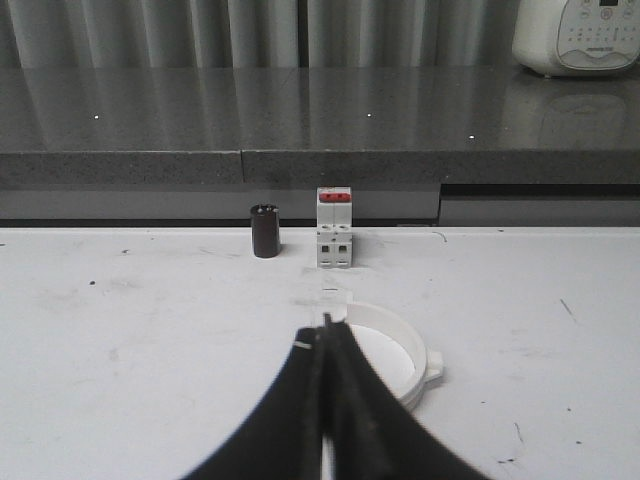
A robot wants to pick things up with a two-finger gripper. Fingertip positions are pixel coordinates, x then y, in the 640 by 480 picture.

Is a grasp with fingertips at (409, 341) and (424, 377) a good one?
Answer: No

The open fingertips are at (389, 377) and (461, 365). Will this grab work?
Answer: Yes

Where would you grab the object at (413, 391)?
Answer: [[394, 350], [426, 342]]

